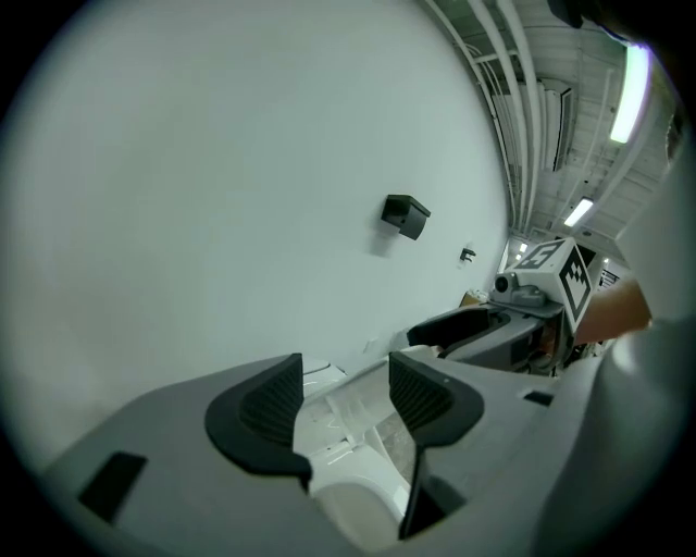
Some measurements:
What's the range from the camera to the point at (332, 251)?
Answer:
The depth is 53.3 cm.
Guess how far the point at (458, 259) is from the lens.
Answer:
About 129.6 cm.
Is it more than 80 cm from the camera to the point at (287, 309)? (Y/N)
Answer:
N
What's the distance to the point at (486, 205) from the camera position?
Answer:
140.2 cm.
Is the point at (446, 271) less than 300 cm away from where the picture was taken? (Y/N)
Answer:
Y
